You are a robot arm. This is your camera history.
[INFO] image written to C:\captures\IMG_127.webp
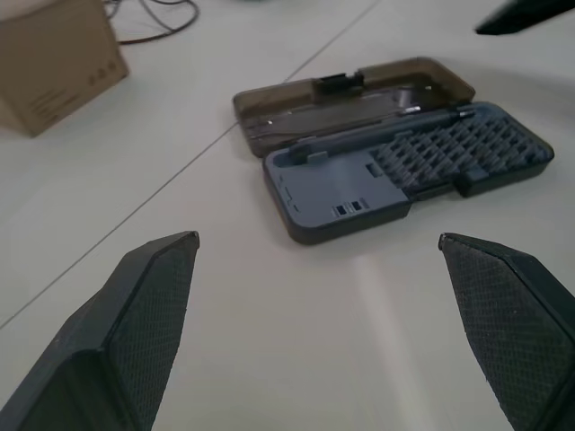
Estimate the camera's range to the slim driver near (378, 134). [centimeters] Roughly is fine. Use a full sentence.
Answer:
From the viewpoint of this photo, the slim driver near (378, 134) is 26 cm away.
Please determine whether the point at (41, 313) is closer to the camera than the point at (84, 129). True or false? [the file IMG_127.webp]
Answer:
true
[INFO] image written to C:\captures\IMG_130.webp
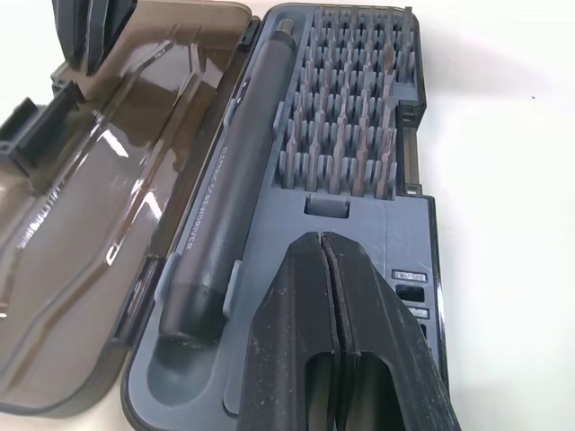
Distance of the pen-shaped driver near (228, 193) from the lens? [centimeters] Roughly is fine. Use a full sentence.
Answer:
The distance between the lens and the pen-shaped driver near (228, 193) is 11 cm.
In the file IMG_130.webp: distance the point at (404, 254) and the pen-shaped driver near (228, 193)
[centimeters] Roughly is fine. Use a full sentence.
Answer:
The real-world distance between the point at (404, 254) and the pen-shaped driver near (228, 193) is approximately 5 cm.
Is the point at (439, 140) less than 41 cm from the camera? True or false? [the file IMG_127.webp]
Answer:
true
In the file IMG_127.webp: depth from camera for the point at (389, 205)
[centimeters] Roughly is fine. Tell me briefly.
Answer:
The depth of the point at (389, 205) is 22 cm.
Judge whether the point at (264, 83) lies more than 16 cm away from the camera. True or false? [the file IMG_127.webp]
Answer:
true
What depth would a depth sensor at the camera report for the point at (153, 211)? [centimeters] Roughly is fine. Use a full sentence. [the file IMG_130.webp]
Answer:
Relative to the camera, the point at (153, 211) sits at a depth of 13 cm.
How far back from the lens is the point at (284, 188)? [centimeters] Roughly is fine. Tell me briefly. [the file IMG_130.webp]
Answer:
The camera depth at the point at (284, 188) is 12 cm.
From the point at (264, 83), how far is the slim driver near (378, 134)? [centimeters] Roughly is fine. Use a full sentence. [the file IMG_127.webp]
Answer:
The point at (264, 83) and the slim driver near (378, 134) are 15 cm apart.
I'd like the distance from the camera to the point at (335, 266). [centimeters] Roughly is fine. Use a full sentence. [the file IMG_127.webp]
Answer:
The camera sees the point at (335, 266) at a depth of 21 cm.
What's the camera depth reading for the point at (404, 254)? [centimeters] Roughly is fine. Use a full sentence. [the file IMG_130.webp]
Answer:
The estimated depth of the point at (404, 254) from the camera is 10 cm.
